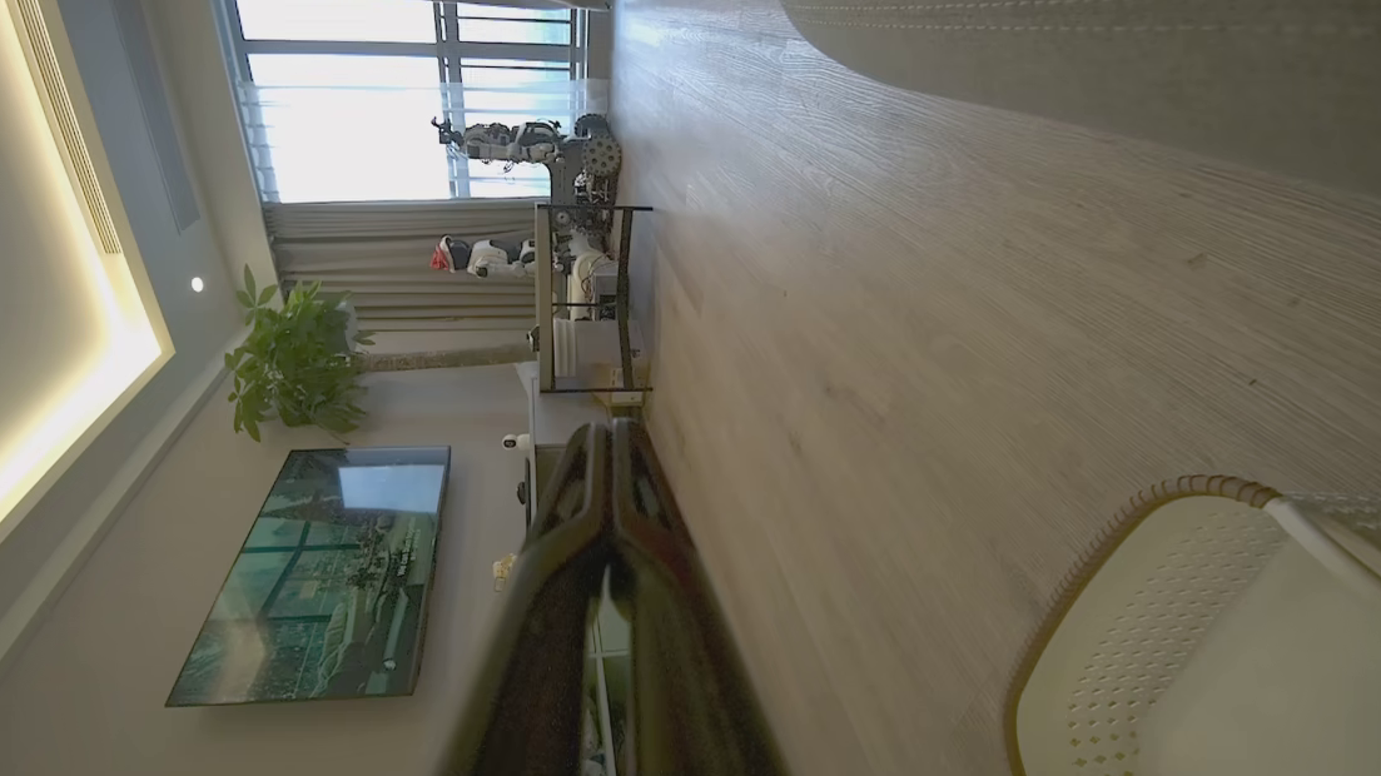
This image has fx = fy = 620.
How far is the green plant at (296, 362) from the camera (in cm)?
332.4
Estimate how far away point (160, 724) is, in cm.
200.2
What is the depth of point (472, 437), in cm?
297.2
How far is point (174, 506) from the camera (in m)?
2.834
